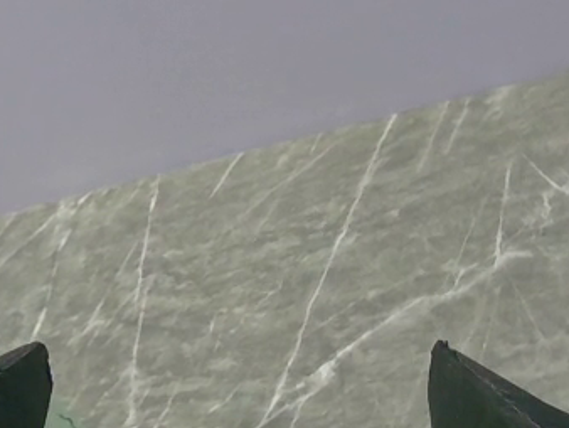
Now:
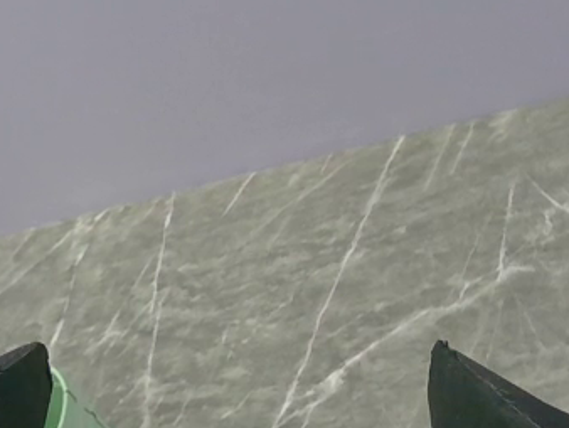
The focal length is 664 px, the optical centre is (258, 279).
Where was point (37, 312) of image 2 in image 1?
[19, 301]
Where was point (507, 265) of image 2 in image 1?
[504, 250]
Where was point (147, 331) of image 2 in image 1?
[132, 320]
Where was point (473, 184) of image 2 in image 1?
[469, 164]
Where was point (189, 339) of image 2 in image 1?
[175, 329]
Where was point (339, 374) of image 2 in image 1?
[330, 366]
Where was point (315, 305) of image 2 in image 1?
[305, 293]
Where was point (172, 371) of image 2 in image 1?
[158, 362]
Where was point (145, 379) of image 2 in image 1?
[130, 371]
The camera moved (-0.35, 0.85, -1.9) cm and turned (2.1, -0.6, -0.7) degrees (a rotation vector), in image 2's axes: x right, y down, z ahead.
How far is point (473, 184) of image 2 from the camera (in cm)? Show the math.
Match in image 1: (469, 164)
Lens distortion: small
With the camera's turn undone = (469, 164) rotated by (-2.1, 0.6, 0.7) degrees = (477, 191)
Parallax in y = 191 − 184 = 7 px, too small to triangulate
Estimated depth ≈ 52.0 cm
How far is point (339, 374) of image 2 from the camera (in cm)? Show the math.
Match in image 1: (330, 366)
Lens distortion: small
With the camera's turn undone = (330, 366) rotated by (-2.1, 0.6, 0.7) degrees = (336, 392)
Parallax in y = 392 − 374 = 18 px
Pixels from centre = 392 − 279 = 113 px
Depth = (focal length × move down − pixels from centre × move ahead) / parallax = (664 × 0.85 − 113 × (-1.9)) / 18 = (564.4 − (-214.7)) / 18 = 779.1 / 18 = 43.3 cm
